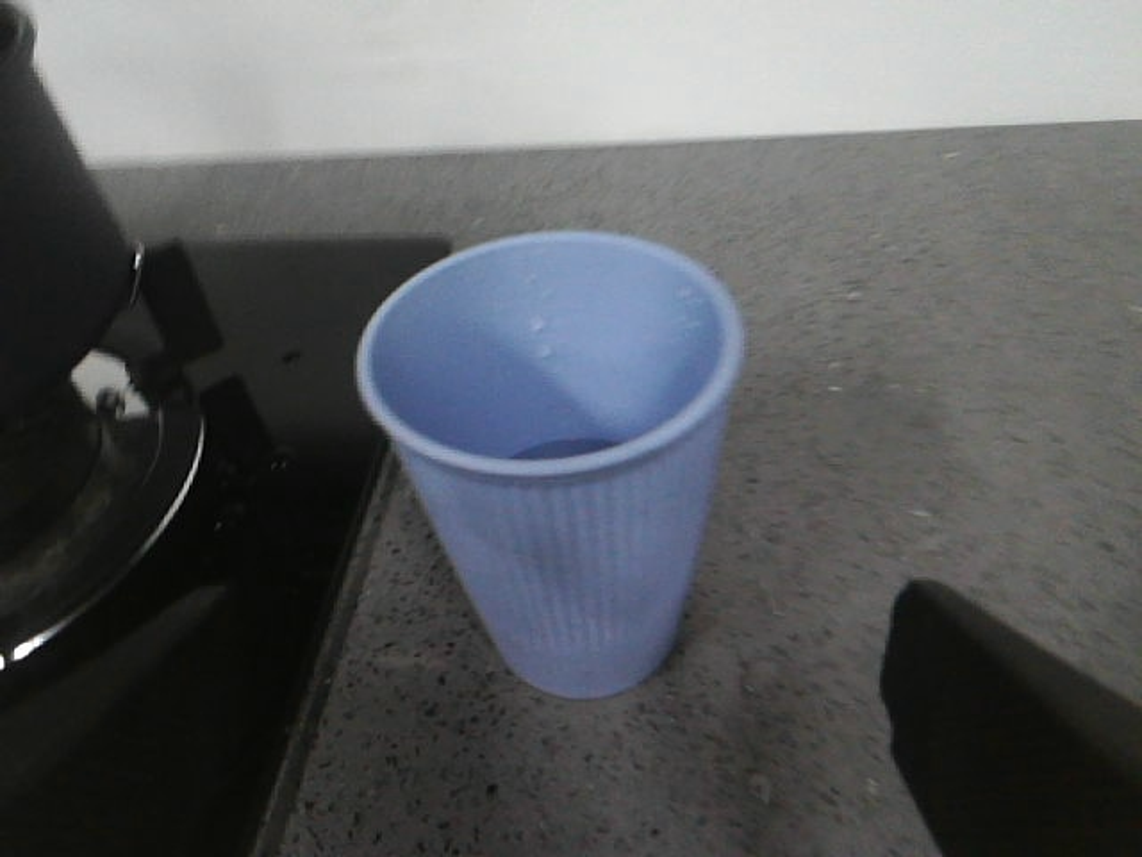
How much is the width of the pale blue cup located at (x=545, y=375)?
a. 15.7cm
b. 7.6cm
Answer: b
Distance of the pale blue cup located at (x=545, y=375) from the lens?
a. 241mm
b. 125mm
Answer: a
